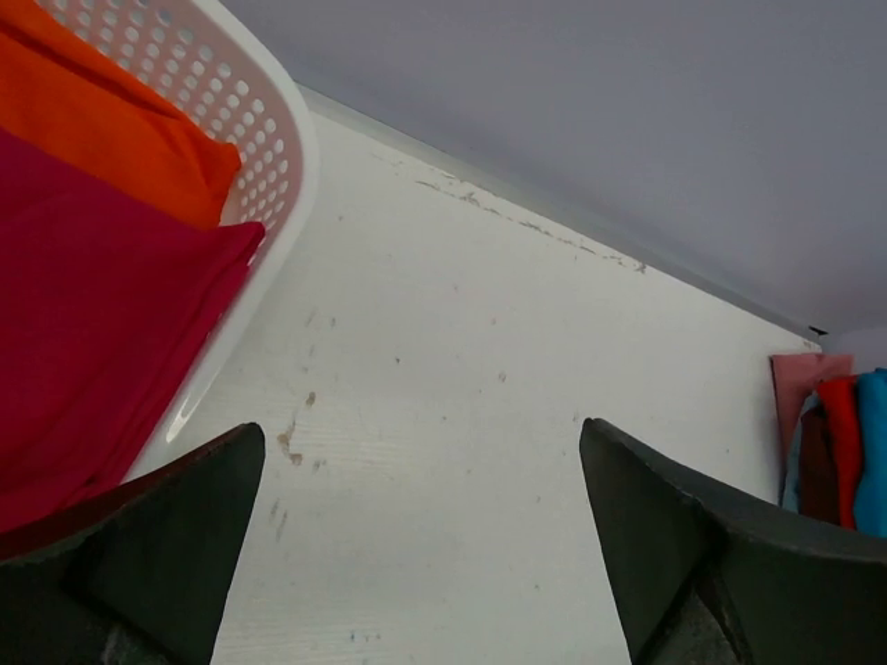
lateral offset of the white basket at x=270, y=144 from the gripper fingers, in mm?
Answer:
Something like 90 millimeters to the left.
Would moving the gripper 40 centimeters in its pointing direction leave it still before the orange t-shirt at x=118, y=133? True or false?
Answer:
False
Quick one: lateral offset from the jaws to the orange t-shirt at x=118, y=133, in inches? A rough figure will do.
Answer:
Something like 6 inches to the left.
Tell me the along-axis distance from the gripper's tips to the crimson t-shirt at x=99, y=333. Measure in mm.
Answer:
Still 92 millimeters.
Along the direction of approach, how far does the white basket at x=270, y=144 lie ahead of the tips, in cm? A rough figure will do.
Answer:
19 centimeters forward.
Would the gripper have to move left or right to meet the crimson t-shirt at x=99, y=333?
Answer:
I'd say left.
